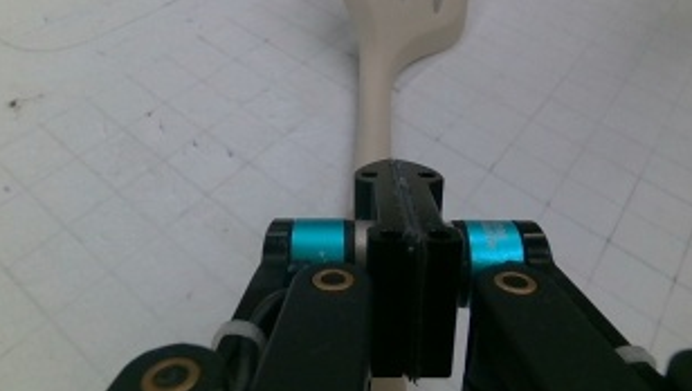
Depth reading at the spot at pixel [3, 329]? 13.7 centimeters
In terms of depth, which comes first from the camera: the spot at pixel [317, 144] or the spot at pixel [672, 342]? The spot at pixel [672, 342]
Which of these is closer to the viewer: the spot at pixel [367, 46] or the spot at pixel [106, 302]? The spot at pixel [106, 302]
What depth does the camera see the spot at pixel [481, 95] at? 21.6 centimeters
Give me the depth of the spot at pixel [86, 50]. 21.3 centimeters
